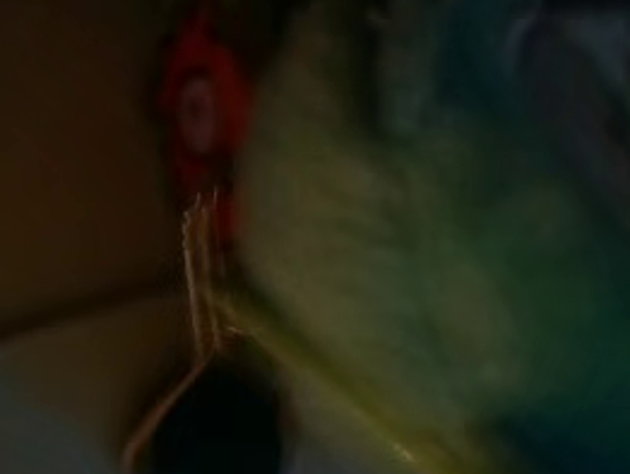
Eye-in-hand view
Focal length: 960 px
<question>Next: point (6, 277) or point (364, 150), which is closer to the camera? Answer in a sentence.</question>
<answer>Point (364, 150) sits closer.</answer>
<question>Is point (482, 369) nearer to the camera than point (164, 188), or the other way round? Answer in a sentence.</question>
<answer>Point (482, 369) is closer.</answer>
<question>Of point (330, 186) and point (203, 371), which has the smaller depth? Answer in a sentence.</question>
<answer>Point (330, 186) is the nearer one.</answer>
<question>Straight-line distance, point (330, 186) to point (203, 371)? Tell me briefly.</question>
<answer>Roughly 57 mm.</answer>
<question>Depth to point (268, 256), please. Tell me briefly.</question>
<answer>About 67 mm from the camera.</answer>
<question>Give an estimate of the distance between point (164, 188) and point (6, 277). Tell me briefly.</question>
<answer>Around 21 mm.</answer>
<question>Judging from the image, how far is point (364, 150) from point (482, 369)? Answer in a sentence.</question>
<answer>My estimate is 16 mm.</answer>
